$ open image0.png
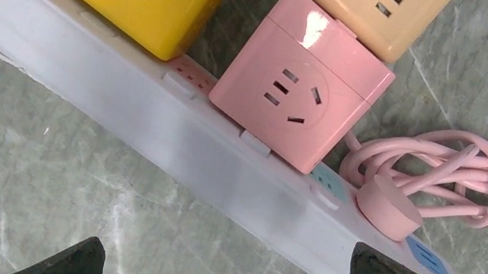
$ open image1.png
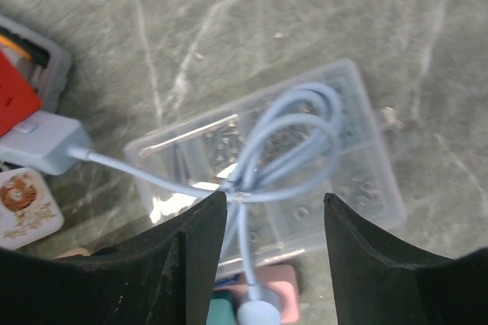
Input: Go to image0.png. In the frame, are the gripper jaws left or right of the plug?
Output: Left.
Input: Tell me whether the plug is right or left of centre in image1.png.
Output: Left.
